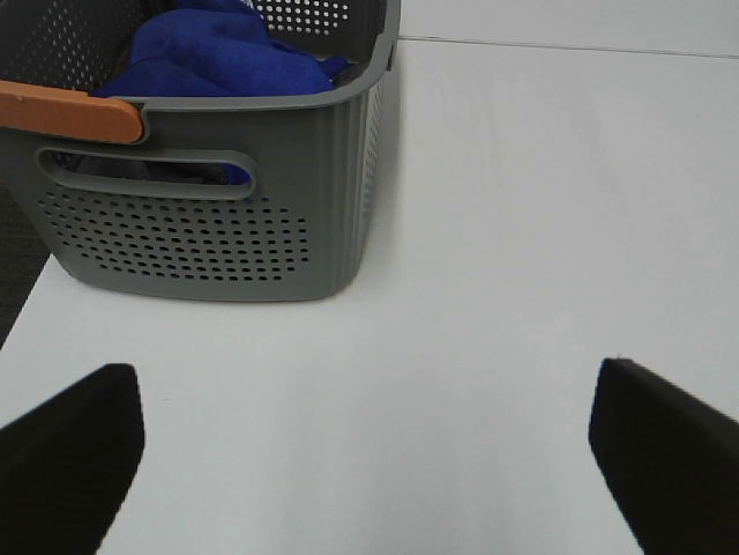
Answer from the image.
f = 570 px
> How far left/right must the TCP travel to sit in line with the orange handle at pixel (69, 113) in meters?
left 0.143 m
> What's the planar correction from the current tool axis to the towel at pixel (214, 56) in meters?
left 0.120 m, up 0.056 m
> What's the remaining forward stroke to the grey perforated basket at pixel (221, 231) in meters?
0.244 m
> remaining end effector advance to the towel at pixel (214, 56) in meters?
0.397 m
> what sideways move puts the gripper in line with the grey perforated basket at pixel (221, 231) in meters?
left 0.090 m
